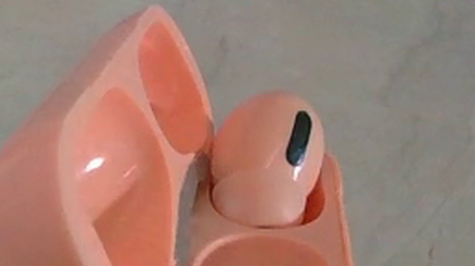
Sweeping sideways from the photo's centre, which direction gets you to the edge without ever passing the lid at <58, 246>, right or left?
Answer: right
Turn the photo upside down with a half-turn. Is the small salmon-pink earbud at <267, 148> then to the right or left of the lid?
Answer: left
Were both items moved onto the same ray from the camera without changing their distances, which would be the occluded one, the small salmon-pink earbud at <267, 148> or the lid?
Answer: the small salmon-pink earbud
